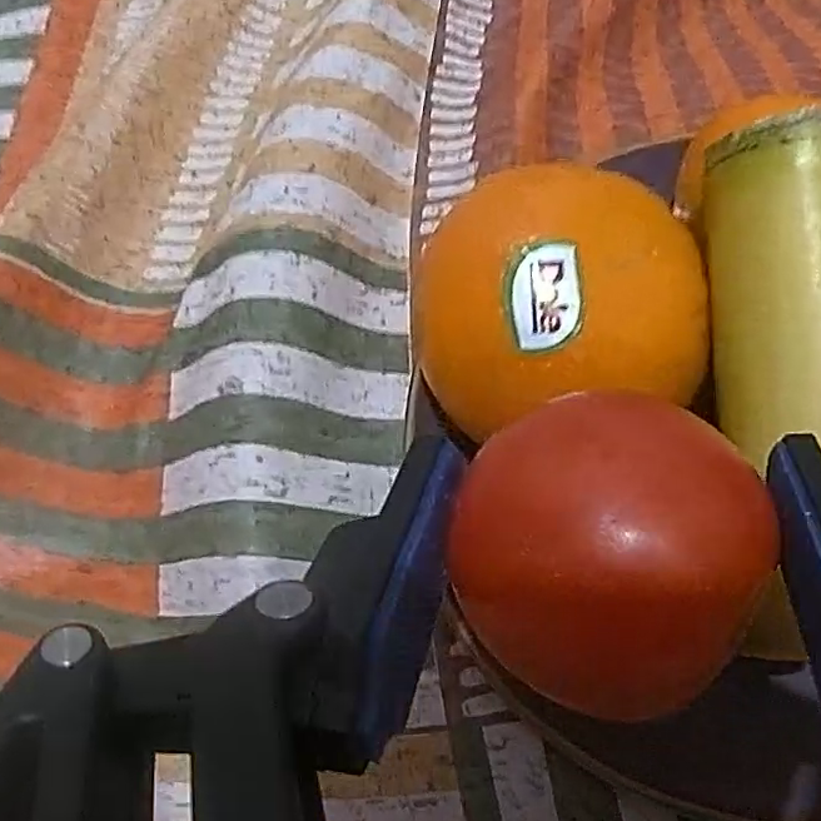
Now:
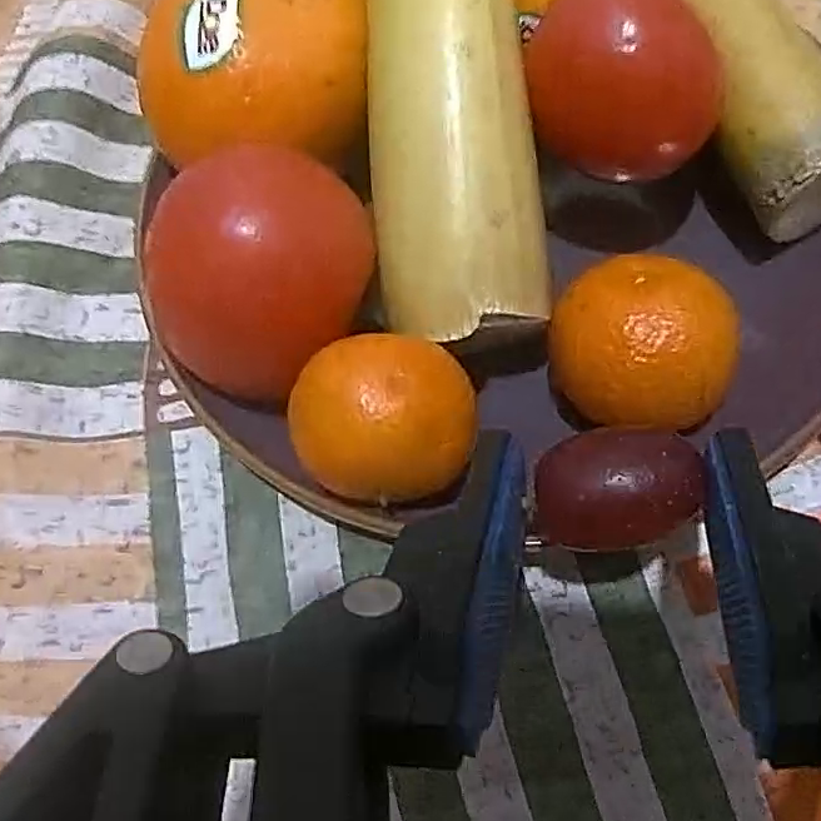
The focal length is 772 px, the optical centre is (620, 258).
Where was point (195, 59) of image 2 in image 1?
[531, 336]
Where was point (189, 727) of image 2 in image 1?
on the gripper
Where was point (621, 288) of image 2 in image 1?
out of view
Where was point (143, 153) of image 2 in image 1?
[392, 382]
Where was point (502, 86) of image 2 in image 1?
out of view
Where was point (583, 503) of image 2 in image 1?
out of view
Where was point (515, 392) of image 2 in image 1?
out of view
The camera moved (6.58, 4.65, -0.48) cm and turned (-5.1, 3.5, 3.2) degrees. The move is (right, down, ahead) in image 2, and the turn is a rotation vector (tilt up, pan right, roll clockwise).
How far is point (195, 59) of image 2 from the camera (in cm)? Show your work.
In image 1: (531, 336)
Lens distortion: too large to triangulate
Depth ≈ 14.1 cm
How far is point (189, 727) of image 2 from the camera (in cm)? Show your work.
In image 1: it moves with the camera, so can't triangulate
Depth ≈ 5.7 cm
